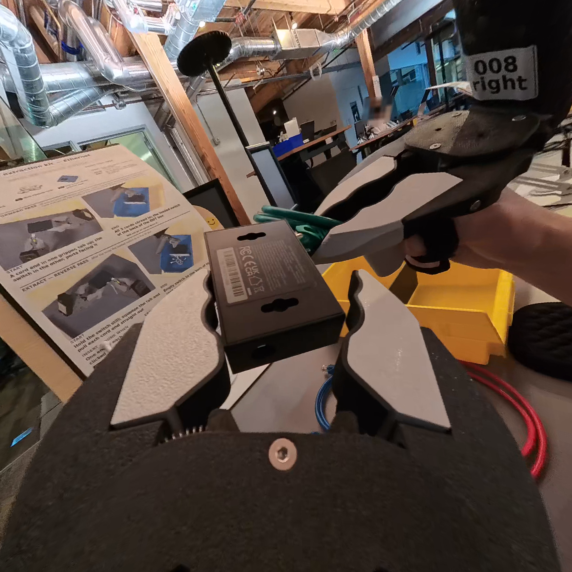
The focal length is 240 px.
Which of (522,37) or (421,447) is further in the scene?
(522,37)

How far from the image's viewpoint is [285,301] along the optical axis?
0.109 metres

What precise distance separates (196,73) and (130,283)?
210.2 centimetres

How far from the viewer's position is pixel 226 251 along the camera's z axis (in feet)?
0.432

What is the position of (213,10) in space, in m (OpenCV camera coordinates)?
(-0.717, -2.720, 2.370)

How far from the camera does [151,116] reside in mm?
3602

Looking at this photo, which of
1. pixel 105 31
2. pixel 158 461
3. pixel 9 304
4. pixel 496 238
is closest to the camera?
pixel 158 461

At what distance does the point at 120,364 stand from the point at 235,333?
0.038 m

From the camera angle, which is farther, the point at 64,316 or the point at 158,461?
the point at 64,316

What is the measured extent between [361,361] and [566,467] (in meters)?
0.301

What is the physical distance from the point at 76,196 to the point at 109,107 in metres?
4.187

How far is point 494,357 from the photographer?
32.2cm

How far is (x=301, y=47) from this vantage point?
13.645ft

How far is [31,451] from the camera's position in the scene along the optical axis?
193.9 centimetres

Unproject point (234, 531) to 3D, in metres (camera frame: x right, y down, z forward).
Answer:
(-0.009, 0.041, 0.040)

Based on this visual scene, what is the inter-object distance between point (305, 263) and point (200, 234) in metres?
0.375

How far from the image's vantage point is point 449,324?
0.998ft

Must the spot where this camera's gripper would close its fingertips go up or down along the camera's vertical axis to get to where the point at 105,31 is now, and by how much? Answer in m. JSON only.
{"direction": "up", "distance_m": 2.601}

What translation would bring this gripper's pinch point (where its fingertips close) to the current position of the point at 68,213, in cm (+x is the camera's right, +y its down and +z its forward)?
(-33.9, -10.5, 23.1)

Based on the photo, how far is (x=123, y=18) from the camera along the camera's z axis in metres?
2.064

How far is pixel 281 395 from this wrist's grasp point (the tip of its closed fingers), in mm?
336

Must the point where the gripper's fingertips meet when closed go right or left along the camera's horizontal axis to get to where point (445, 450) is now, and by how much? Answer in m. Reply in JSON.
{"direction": "right", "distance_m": 0.037}

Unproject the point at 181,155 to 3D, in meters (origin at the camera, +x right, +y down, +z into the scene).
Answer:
(-1.930, -2.402, 4.422)

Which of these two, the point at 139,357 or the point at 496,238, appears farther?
the point at 496,238

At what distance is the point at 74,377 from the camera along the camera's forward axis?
315 mm

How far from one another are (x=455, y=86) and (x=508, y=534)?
290.4cm

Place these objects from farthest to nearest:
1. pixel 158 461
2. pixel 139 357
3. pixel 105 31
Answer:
pixel 105 31 → pixel 139 357 → pixel 158 461
